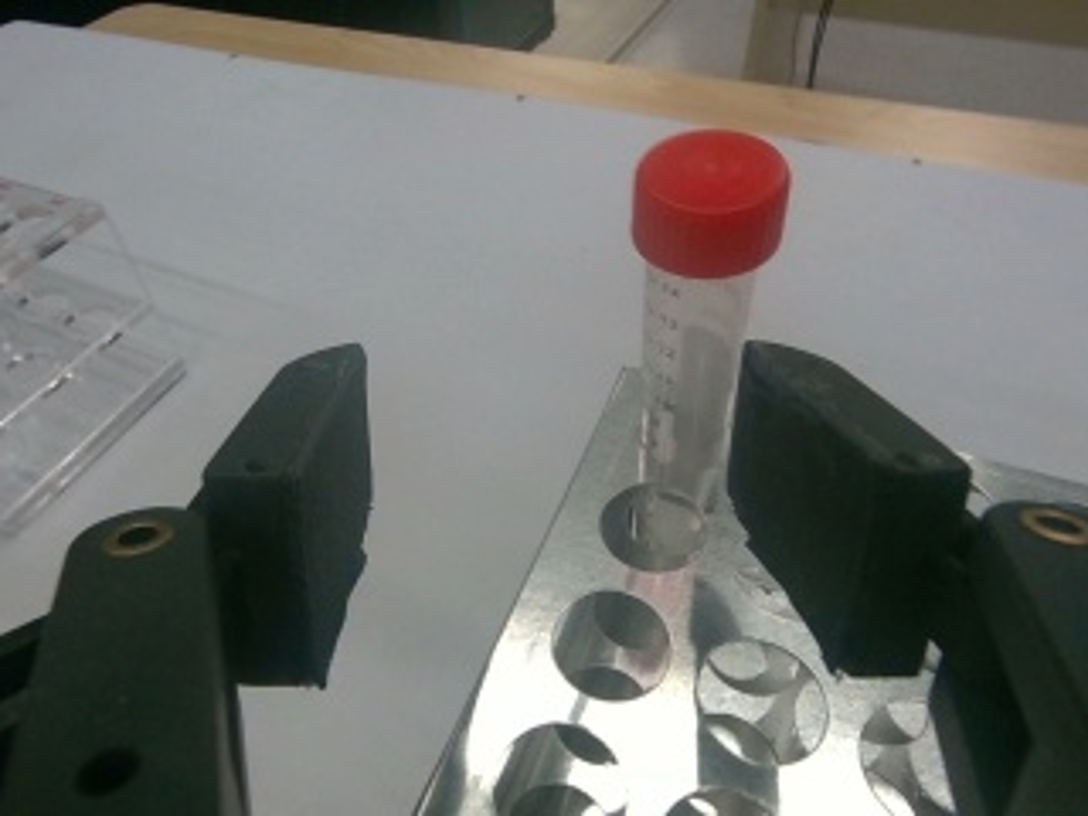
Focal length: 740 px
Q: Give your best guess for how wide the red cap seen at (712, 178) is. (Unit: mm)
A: About 20 mm, judging by the image.
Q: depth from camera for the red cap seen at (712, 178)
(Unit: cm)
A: Its depth is about 9.8 cm.
